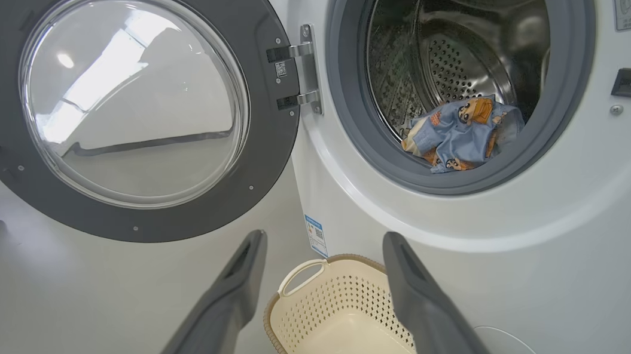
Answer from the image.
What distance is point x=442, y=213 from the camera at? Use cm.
40
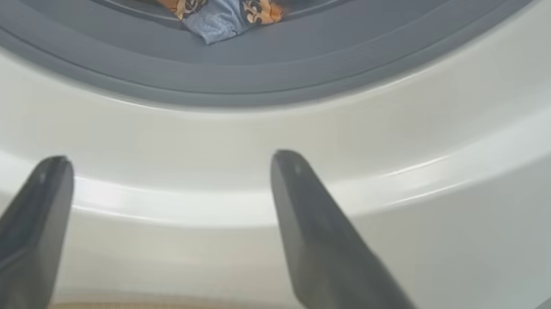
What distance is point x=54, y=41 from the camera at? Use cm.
21
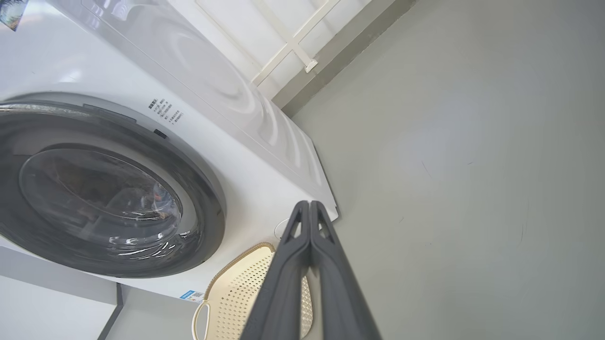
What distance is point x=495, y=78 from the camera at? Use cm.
51
